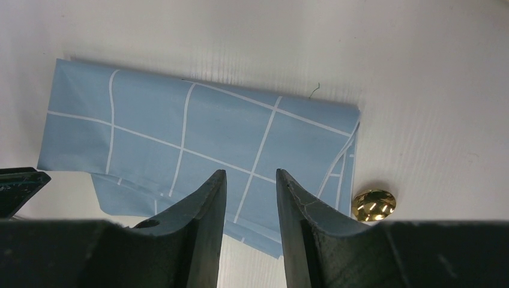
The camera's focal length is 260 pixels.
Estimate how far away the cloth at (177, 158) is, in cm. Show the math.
Real size ≈ 33.6 cm
Endpoints: (43, 137), (351, 187)
Size in pixels = √((351 - 43)² + (187 - 137)²) = 312 px
Depth = focal length · real size / size in pixels = 260 · 33.6 / 312 = 28.0 cm
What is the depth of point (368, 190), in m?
0.27
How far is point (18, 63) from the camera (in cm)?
29.4
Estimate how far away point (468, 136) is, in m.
0.24
